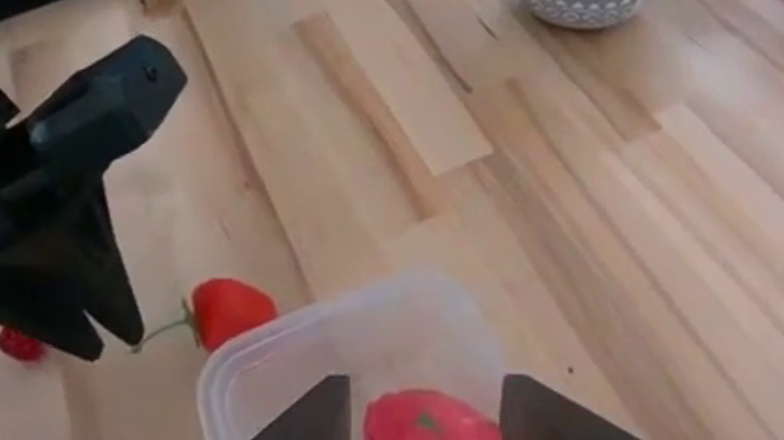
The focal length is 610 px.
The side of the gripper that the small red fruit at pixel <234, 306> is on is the left.
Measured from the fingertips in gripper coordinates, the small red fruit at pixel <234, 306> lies 3.2 inches to the left, 2.3 inches down and 7.2 inches forward.
